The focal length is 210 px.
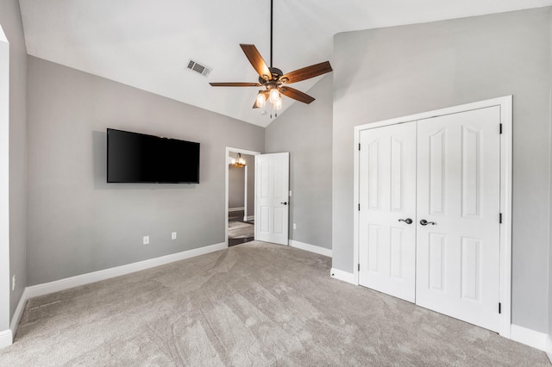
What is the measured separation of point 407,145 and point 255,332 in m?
2.56

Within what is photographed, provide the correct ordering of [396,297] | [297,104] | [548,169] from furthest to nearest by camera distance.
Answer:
[297,104] → [396,297] → [548,169]

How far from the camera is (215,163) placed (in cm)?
430

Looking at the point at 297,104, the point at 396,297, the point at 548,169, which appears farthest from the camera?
the point at 297,104

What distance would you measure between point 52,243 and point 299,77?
358 centimetres

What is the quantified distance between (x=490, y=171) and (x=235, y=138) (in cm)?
402

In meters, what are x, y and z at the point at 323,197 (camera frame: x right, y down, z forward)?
(0.93, 0.28, 4.23)

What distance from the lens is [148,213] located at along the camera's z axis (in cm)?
342

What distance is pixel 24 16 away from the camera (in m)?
2.22

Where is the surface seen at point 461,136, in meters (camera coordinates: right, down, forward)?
(1.87, -0.47, 2.16)

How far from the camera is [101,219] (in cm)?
298

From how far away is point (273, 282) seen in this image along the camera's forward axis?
2.95 metres

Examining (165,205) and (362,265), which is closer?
(362,265)

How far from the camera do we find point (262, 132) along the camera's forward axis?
17.2ft

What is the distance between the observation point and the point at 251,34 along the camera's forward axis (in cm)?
301

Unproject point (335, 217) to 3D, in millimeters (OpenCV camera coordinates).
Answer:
(884, 502, 3156)

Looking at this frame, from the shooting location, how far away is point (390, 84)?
104 inches

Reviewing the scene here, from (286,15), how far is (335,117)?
1.45m

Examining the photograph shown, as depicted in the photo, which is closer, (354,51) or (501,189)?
(501,189)

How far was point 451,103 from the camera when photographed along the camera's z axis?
2225mm

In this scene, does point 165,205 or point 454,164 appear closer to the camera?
point 454,164

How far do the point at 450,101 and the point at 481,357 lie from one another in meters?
2.30

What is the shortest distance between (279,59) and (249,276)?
3.48 meters
